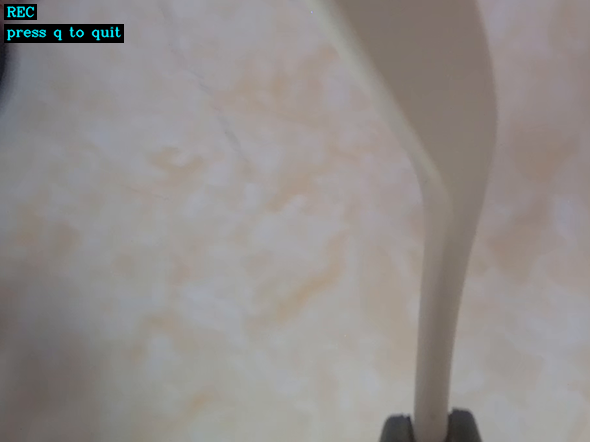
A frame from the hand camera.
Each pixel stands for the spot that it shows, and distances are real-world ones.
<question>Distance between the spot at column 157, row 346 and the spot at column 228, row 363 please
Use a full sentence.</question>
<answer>The estimated distance from the spot at column 228, row 363 to the spot at column 157, row 346 is 0.061 m.</answer>
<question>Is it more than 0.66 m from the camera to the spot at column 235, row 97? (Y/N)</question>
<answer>N</answer>
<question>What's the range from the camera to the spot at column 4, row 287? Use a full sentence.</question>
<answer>Along the camera's viewing axis, the spot at column 4, row 287 is 0.437 m out.</answer>
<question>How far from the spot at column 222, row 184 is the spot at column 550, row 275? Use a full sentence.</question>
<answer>A string stretched from the spot at column 550, row 275 to the spot at column 222, row 184 would measure 0.204 m.</answer>
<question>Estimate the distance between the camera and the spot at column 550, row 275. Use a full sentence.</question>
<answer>Along the camera's viewing axis, the spot at column 550, row 275 is 0.170 m out.</answer>
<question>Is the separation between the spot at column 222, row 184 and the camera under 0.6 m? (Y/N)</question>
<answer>Y</answer>
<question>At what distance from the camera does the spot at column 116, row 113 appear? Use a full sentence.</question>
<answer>The spot at column 116, row 113 lies at roughly 0.370 m from the camera.</answer>
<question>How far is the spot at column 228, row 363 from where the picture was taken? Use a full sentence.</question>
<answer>The camera sees the spot at column 228, row 363 at a depth of 0.285 m.</answer>
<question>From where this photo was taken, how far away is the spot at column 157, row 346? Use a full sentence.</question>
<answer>In this image, the depth of the spot at column 157, row 346 is roughly 0.323 m.</answer>
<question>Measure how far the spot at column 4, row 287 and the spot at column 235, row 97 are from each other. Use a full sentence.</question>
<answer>distance from the spot at column 4, row 287 to the spot at column 235, row 97 is roughly 0.263 m</answer>
